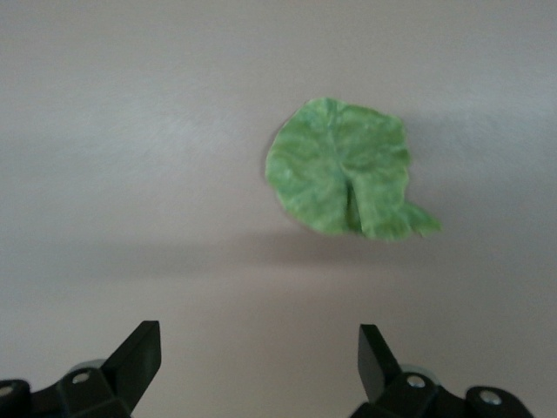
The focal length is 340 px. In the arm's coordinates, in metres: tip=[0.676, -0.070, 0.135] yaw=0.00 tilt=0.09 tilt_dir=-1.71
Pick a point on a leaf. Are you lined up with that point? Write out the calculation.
Leaf: pixel (339, 157)
Spot straight below the gripper: (271, 256)
Error right in the image ≈ 0.058 m
Error up in the image ≈ 0.085 m
Image right, in the arm's axes = (cos(yaw), sin(yaw)) = (cos(0.00), sin(0.00)) = (1.000, 0.000)
Image up, in the arm's axes = (-sin(yaw), cos(yaw)) = (0.000, 1.000)
Move = error right · image right + error up · image up = 0.058 · (1.000, 0.000) + 0.085 · (0.000, 1.000) = (0.058, 0.085) m
Target = tip + move = (0.676, -0.070) + (0.058, 0.085) = (0.734, 0.015) m
Length of the move = √(0.058² + 0.085²) = 0.103 m
Lined up (within 0.02 m)? 0.103 ≥ 0.02, so no
